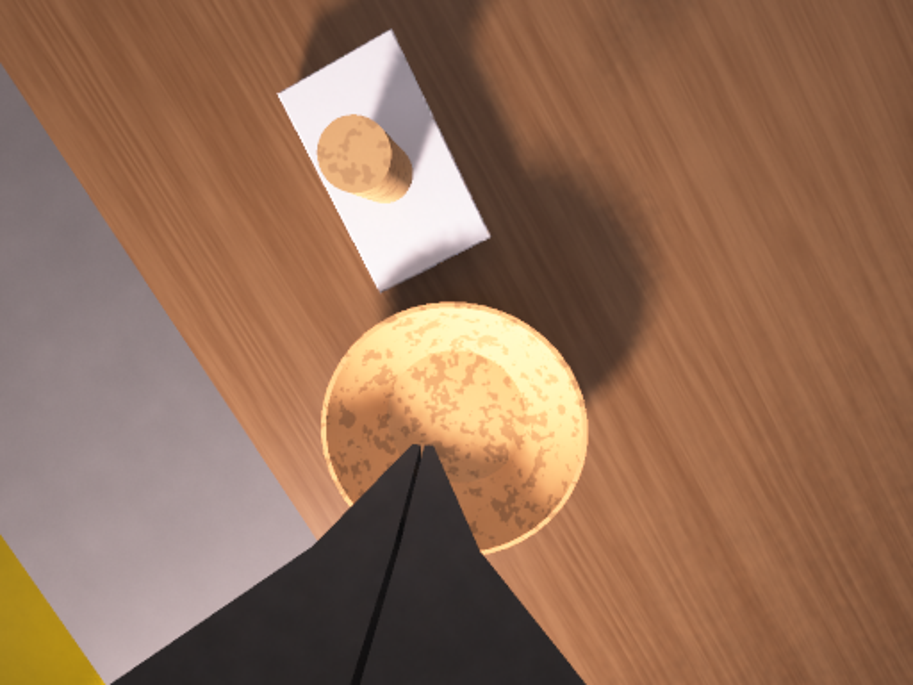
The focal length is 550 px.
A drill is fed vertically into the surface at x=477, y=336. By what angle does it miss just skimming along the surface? 49°
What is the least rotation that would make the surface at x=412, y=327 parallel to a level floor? 48°
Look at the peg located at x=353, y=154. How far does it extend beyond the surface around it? 0.038 m
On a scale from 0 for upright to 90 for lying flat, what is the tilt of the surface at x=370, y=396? 49°
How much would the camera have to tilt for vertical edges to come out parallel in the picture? 79°
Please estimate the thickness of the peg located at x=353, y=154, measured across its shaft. 0.018 m
